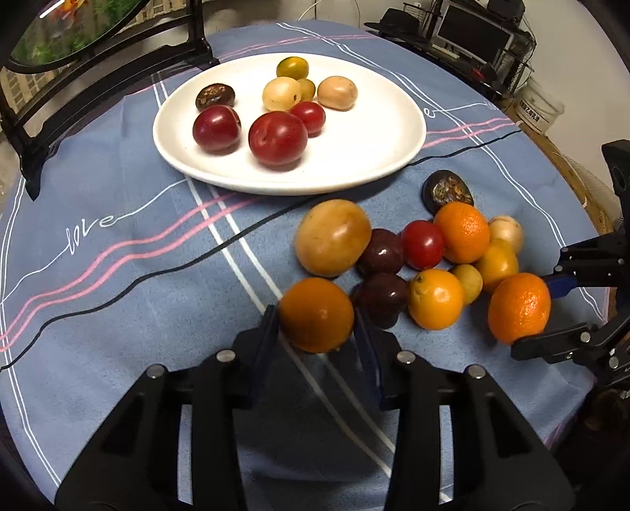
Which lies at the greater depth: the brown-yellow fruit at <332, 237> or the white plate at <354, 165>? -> That's the white plate.
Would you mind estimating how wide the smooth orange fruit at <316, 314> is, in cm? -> 4cm, roughly.
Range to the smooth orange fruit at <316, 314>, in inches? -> That's 4in.
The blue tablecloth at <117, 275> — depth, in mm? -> 125mm, roughly.
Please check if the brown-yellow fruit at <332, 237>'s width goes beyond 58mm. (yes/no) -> No
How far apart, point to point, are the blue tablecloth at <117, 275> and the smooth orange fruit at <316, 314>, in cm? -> 14cm
